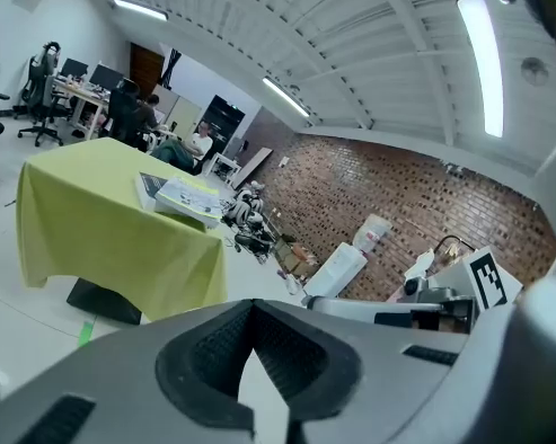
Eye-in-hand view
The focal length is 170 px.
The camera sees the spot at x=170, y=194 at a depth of 0.41 metres.
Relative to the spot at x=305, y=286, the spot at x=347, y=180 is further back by 0.54 metres.
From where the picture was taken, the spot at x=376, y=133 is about 2.66 metres away.
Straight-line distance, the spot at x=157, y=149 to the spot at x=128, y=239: 2.16 metres.
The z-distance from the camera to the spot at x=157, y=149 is 1.83 metres.
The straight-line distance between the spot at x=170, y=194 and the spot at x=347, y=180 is 2.86 metres.
